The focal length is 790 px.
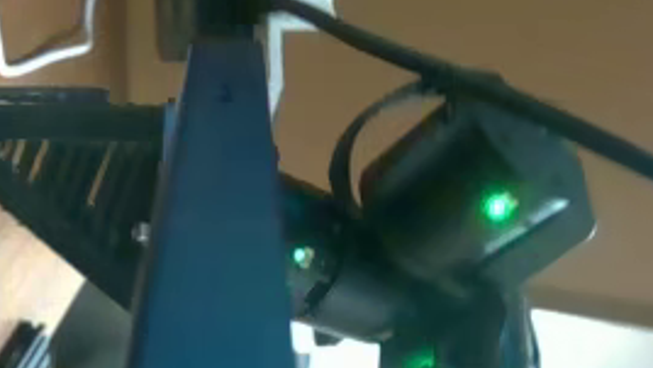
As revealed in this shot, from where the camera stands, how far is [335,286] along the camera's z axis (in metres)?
0.308

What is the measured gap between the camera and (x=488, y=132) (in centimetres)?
27.4

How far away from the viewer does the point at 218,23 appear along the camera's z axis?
28.2 cm

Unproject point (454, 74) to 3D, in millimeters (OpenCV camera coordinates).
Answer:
(44, -39, 293)

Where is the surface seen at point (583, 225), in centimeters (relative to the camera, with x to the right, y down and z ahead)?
(9.0, 1.5, 29.3)

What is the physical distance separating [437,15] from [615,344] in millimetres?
2076

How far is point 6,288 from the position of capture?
2.158ft

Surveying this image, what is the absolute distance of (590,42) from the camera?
0.897 meters

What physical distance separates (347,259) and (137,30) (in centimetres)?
70.7

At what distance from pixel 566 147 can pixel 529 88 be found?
25.17 inches

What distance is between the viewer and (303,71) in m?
0.932

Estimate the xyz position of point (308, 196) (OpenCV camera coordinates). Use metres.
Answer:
(-0.008, 0.005, 0.307)

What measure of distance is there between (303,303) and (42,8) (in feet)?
1.583

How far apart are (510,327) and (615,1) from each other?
63.3cm

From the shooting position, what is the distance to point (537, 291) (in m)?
1.024

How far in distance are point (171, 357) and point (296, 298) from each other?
0.739 ft

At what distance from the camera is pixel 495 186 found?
0.901 ft

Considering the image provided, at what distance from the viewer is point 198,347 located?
0.275 feet
